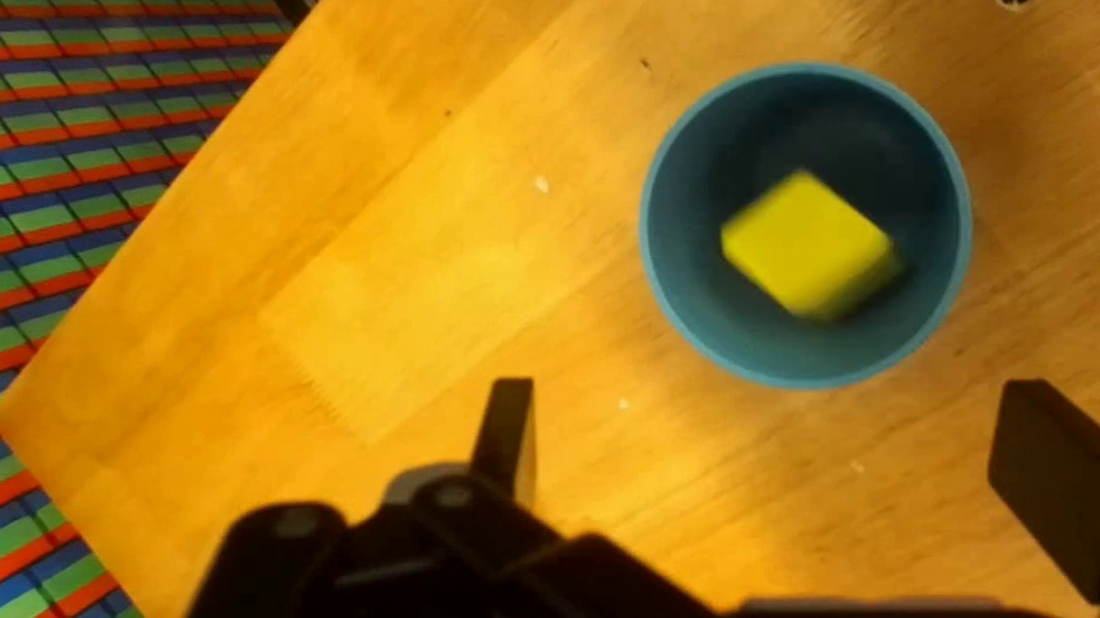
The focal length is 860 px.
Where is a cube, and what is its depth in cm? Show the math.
Pixel: (806, 240)
Edge pixels: (770, 297), (850, 204)
Apparent span = √((850 - 770)² + (297 - 204)²) = 123 px
Real span ≈ 3.3 cm
Depth = focal length × real span / apparent span = 860 × 3.3 / 123 = 23.1 cm
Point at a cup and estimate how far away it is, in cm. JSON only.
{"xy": [686, 270], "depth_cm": 23.9}
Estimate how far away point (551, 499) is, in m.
0.357
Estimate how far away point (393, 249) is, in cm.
34.9
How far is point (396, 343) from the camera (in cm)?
36.3
